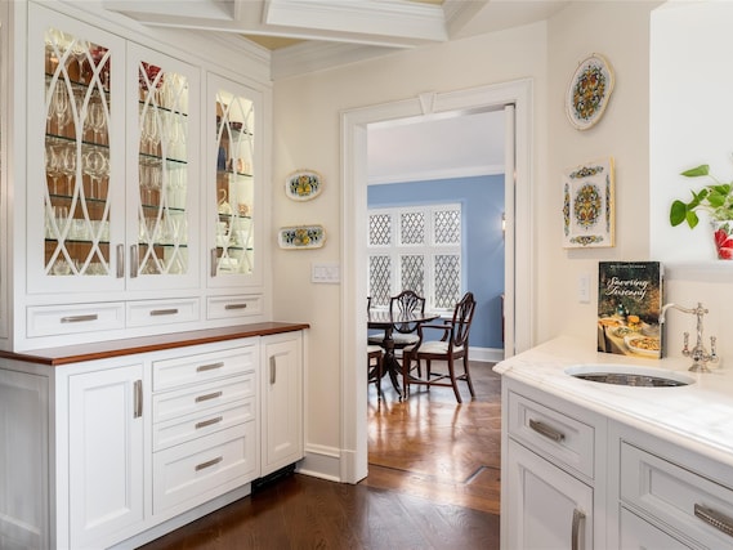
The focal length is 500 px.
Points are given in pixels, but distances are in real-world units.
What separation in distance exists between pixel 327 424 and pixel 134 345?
1309 mm

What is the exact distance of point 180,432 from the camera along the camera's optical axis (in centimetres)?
237

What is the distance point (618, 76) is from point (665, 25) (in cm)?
22

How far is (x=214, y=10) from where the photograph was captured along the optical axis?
2436mm

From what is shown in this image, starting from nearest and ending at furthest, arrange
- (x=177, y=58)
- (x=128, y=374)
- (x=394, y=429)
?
(x=128, y=374)
(x=177, y=58)
(x=394, y=429)

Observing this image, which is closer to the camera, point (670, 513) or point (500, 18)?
point (670, 513)

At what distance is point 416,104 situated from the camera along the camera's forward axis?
2759mm

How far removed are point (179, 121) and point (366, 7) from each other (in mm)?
1143

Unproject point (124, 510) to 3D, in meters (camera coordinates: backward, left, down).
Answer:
(-2.12, 1.02, 0.99)

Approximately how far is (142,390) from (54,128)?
1.21 meters

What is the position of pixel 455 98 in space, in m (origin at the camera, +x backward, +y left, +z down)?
(-2.64, -0.47, -0.92)

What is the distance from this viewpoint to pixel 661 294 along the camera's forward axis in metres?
1.77

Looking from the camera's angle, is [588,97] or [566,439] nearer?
[566,439]

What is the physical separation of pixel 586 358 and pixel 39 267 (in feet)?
7.19

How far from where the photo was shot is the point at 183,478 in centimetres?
237

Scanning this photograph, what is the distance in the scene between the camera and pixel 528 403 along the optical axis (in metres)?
1.53

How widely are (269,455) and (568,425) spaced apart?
1967 millimetres

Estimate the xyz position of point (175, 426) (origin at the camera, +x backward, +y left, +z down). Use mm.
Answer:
(-2345, 885, 705)

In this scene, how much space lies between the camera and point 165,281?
262 cm

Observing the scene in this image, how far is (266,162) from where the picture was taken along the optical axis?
10.5 ft

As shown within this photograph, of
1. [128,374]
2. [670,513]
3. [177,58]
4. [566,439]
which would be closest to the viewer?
[670,513]

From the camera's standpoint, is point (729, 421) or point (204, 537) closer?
point (729, 421)

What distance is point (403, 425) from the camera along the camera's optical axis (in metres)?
3.96
